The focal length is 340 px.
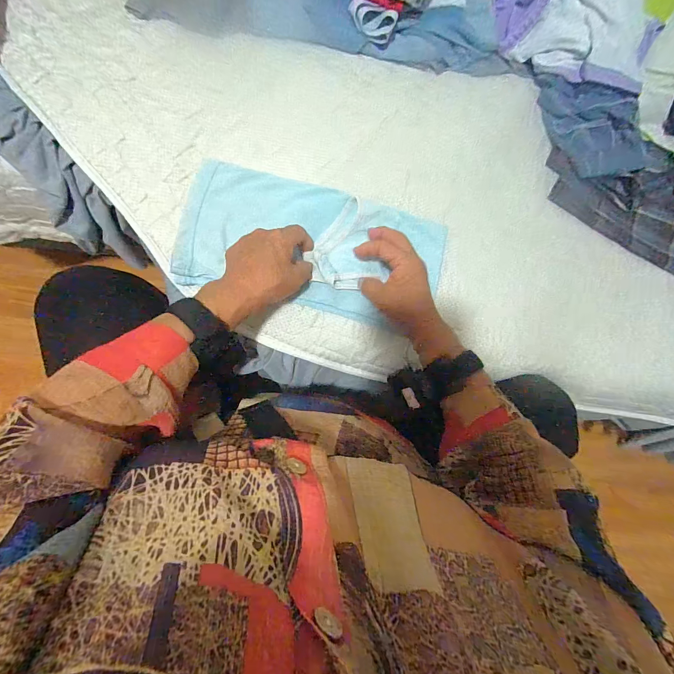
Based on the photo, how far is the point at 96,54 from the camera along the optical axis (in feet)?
1.409

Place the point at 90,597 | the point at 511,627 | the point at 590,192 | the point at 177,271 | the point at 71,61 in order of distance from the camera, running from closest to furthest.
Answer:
1. the point at 90,597
2. the point at 511,627
3. the point at 177,271
4. the point at 71,61
5. the point at 590,192

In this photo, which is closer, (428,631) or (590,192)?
(428,631)

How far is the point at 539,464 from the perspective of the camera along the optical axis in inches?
11.26

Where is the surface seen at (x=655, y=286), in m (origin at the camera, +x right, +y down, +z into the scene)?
(0.457, -0.075, 0.494)

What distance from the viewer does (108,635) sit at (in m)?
0.142

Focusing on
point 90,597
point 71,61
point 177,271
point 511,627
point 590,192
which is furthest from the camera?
point 590,192

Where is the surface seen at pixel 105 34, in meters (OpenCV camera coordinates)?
(-0.311, -0.407, 0.438)

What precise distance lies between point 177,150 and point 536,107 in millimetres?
522

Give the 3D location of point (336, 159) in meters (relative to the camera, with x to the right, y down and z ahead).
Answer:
(-0.002, -0.247, 0.463)

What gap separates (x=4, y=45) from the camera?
410 millimetres

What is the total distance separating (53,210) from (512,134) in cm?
64.4

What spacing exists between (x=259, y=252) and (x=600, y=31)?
21.61 inches

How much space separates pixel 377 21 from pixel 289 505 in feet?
1.912

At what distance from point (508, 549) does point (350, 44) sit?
602 millimetres

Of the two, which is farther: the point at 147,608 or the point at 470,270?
the point at 470,270

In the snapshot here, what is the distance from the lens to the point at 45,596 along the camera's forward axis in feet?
0.464

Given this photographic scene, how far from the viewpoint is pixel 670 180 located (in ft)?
1.689

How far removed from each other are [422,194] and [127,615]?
1.619ft

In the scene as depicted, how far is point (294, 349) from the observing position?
16.30 inches

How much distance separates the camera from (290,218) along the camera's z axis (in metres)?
0.418

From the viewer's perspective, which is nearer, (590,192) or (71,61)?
(71,61)

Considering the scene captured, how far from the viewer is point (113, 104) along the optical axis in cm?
42.2
